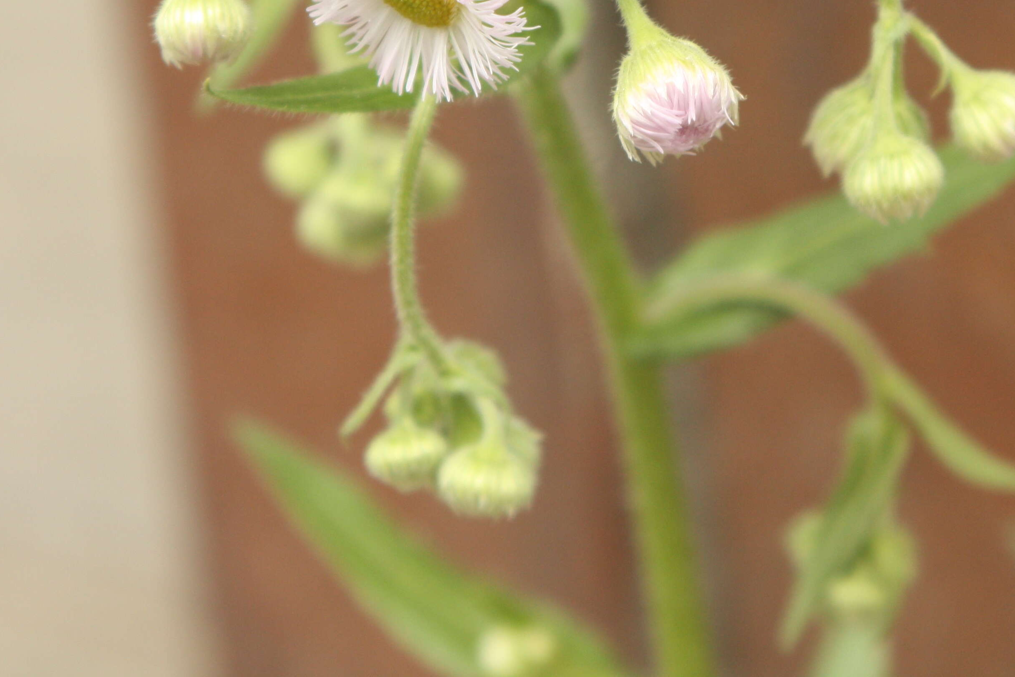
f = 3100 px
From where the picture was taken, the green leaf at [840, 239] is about 23.2 cm away.
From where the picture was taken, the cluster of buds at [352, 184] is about 23.5 cm away.
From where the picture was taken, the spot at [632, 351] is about 22.3 cm away.
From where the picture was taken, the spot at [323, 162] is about 24.4 cm away.
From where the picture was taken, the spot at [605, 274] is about 22.2 cm away.
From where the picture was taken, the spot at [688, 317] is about 22.4 cm away.
